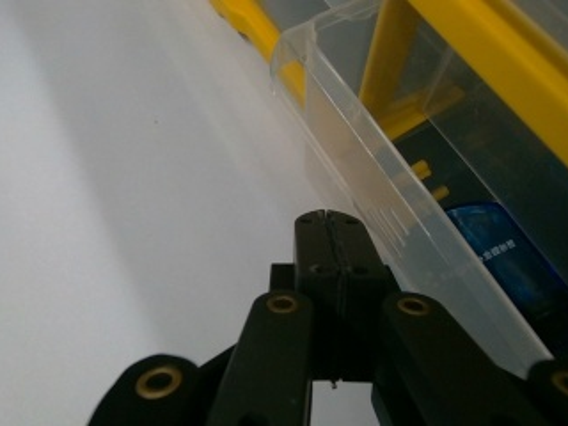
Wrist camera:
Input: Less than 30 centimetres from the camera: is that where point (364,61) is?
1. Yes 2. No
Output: 1. Yes
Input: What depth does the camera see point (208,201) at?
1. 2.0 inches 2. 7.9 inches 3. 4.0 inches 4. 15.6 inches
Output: 2. 7.9 inches
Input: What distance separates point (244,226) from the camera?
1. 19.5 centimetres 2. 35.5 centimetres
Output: 1. 19.5 centimetres
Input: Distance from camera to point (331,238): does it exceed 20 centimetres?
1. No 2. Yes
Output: 1. No
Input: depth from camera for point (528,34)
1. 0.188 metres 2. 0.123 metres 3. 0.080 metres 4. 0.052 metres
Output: 3. 0.080 metres
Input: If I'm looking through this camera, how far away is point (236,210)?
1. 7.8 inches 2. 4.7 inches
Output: 1. 7.8 inches
